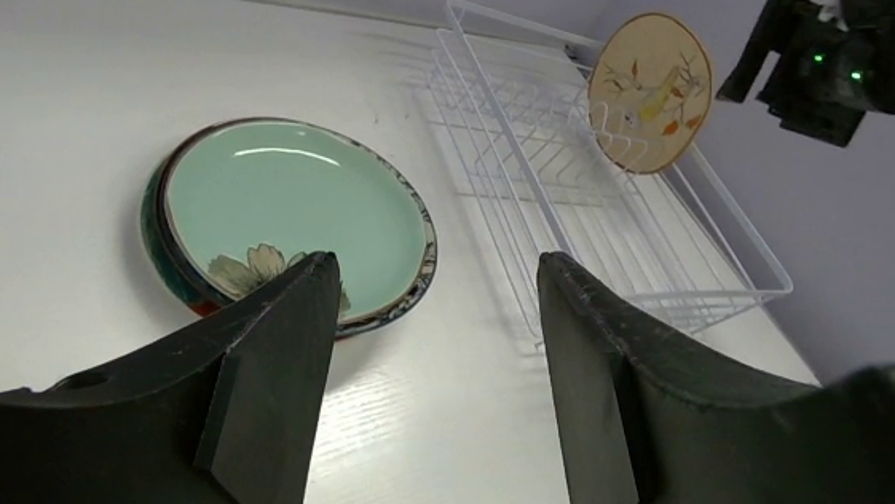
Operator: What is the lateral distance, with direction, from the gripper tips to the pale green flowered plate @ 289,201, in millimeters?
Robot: 131 mm to the left
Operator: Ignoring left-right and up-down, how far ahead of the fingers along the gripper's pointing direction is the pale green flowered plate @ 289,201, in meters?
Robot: 0.230 m
